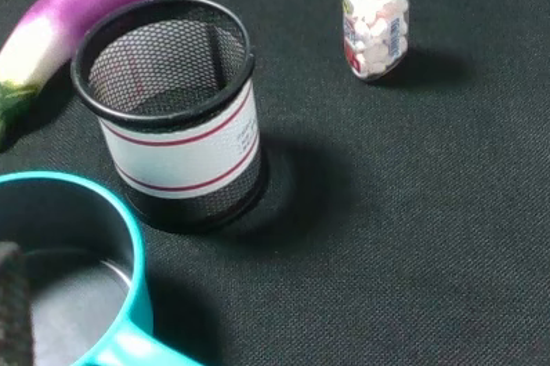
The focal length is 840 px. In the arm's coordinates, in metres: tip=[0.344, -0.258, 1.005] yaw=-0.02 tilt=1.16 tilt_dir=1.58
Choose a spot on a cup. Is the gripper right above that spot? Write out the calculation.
Cup: pixel (163, 71)
Spot straight below the gripper: below the picture
Offset right in the picture ~ -0.090 m
Offset up in the picture ~ 0.245 m
Picture right, in the arm's axes = (cos(yaw), sin(yaw)) = (cos(-0.02), sin(-0.02)) = (1.000, -0.020)
Picture up, in the arm's axes = (-sin(yaw), cos(yaw)) = (0.020, 1.000)
Move = offset right * picture right + offset up * picture up = -0.090 * (1.000, -0.020) + 0.245 * (0.020, 1.000) = (-0.085, 0.247) m
Target = tip + move = (0.344, -0.258) + (-0.085, 0.247) = (0.259, -0.011) m
Distance to move = sqrt((-0.085)**2 + 0.247**2) = 0.261 m
Lined up (within 0.02 m)? 0.261 >= 0.02, so no
